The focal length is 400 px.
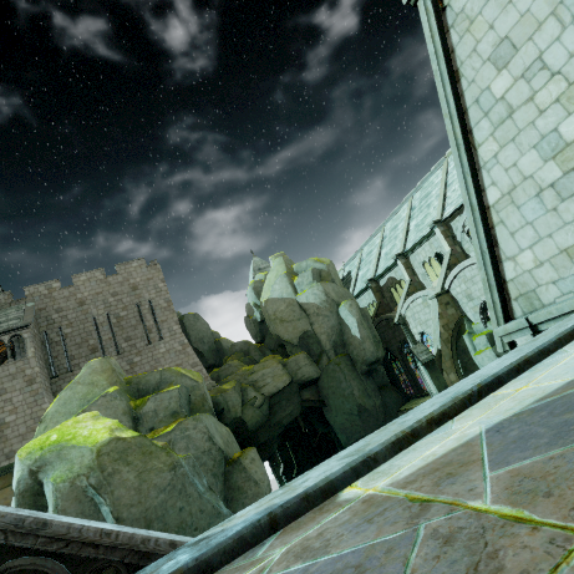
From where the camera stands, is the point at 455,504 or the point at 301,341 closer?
the point at 455,504

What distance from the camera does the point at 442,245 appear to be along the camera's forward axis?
3104cm

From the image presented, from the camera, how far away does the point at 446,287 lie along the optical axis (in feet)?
90.3

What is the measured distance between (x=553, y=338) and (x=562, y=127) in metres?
4.17

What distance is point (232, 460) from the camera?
808 inches

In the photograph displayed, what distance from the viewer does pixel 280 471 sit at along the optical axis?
50.0 m

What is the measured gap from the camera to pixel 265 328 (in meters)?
46.3

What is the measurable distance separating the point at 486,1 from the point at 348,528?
24.7ft

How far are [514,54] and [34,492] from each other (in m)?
15.3

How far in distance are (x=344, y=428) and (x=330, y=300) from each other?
1032cm

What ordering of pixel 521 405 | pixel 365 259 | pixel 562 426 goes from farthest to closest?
pixel 365 259, pixel 521 405, pixel 562 426

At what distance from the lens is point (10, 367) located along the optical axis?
91.5ft

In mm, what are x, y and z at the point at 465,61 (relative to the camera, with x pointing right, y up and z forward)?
(3161, 3992, 6443)

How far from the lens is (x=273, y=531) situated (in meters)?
2.10

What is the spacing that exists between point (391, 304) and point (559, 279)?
1344 inches

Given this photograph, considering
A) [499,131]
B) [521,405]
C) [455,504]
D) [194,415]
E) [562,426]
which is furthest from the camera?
[194,415]

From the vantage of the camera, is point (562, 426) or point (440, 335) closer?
point (562, 426)

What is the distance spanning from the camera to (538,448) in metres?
1.47

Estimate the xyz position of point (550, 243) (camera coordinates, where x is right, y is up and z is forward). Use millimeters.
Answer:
(4352, 722, 6198)

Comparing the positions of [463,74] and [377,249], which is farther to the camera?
[377,249]

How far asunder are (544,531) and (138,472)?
42.6ft

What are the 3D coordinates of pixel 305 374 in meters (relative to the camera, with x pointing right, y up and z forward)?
(1.68, -6.94, 33.48)

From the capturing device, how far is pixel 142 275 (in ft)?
114
